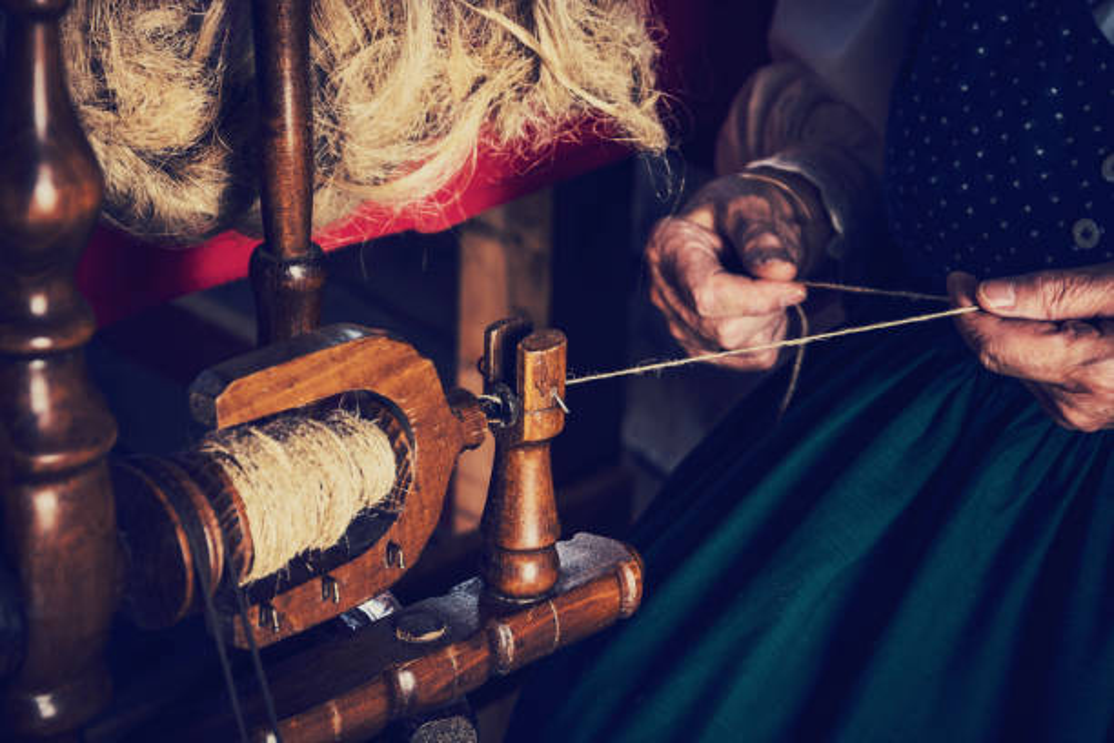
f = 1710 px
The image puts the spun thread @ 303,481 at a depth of 803 mm.
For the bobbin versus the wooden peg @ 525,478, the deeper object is the wooden peg.
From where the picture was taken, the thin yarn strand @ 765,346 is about 1002 mm away.
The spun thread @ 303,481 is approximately 65 mm in width.
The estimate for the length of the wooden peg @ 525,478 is 142 mm.
